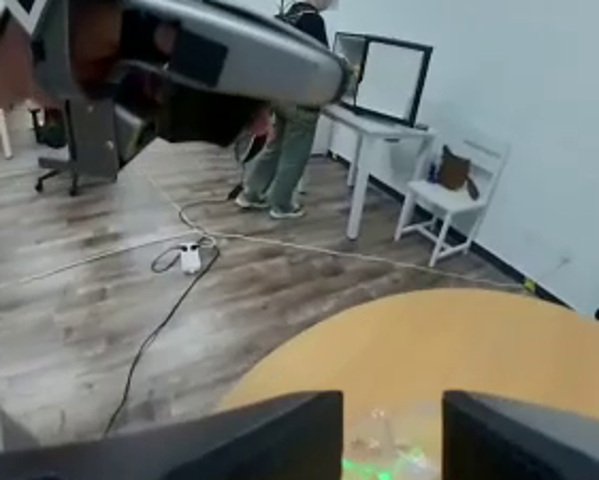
Measured from the camera, the point at column 508, row 306 is 1.9 feet away.
The estimated depth of the point at column 484, row 135 from the camera is 6.1 feet.
From the lens, the point at column 290, row 242 is about 6.9 feet away.
The point at column 218, row 43 has a depth from the camera of 0.4 feet.
The photo places the point at column 399, row 52 at a depth of 5.3 feet.
The distance from the camera to the point at column 325, row 248 is 6.8 feet.
